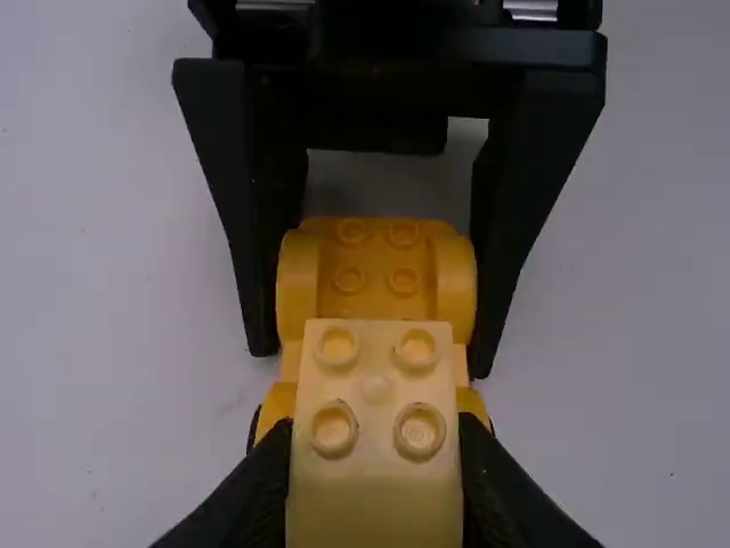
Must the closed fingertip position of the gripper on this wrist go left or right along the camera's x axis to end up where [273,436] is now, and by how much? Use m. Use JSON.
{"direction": "left", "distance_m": 0.019}

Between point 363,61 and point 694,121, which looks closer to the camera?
point 363,61

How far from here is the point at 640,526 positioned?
12.4 centimetres

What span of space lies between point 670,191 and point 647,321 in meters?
0.063

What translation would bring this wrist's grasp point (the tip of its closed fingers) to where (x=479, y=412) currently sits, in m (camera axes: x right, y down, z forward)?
(0.025, -0.002, 0.012)

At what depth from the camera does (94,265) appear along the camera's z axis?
0.154 m

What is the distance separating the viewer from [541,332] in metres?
0.149

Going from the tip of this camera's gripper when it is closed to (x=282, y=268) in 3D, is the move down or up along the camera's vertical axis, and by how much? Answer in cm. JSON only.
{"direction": "up", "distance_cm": 3.7}

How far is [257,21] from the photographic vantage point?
0.109 metres

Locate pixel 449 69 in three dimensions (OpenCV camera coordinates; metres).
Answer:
(0.017, -0.047, 0.099)

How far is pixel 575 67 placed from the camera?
3.79 inches

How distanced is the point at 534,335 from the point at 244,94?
0.373ft

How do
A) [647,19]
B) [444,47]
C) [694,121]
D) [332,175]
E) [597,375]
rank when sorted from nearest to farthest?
[444,47] → [597,375] → [332,175] → [694,121] → [647,19]

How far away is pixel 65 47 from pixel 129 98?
0.159ft

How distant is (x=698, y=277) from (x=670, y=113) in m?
0.085

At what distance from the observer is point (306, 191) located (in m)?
0.172

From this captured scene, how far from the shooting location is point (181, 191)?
170 millimetres

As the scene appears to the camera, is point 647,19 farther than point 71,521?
Yes

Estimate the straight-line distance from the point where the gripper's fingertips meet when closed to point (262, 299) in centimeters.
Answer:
5.2

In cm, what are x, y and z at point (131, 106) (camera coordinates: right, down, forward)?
(-10.4, -7.4, 18.9)

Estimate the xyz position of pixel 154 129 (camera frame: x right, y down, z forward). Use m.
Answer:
(-0.092, -0.062, 0.184)

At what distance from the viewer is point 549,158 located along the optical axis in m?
0.102

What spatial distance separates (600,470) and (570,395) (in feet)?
0.074

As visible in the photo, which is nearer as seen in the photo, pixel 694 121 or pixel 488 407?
pixel 488 407

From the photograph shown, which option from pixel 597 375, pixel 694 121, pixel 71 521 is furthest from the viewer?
pixel 694 121

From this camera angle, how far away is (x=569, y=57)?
0.096 m

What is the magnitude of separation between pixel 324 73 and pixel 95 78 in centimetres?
14.8
